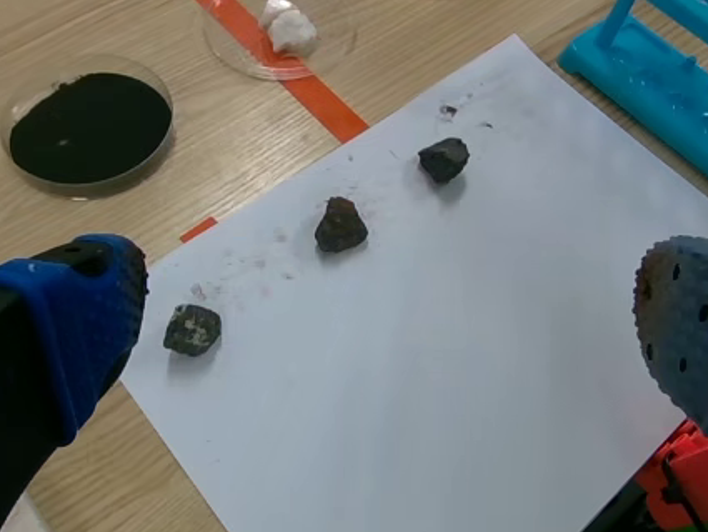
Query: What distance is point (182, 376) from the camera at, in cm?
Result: 28.5 cm or so.
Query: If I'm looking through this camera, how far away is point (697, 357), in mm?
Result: The camera is 99 mm from point (697, 357).
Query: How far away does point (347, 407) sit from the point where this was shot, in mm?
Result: Somewhere near 285 mm.
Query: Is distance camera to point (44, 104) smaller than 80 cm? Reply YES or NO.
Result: YES
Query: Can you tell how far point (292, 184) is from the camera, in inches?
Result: It's roughly 13.3 in from the lens.
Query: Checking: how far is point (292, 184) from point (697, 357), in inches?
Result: Roughly 10.2 in.
